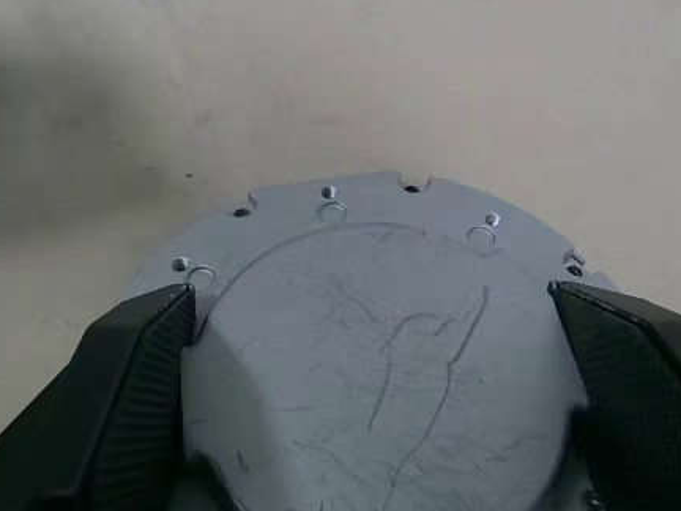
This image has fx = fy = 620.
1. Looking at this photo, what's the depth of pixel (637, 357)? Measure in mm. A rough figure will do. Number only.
77
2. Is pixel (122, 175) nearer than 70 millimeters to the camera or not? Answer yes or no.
No.
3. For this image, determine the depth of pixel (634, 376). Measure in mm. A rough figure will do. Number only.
78
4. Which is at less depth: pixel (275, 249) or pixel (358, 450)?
pixel (358, 450)
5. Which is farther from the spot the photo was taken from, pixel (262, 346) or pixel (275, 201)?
pixel (275, 201)
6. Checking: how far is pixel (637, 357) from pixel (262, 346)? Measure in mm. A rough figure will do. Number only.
50
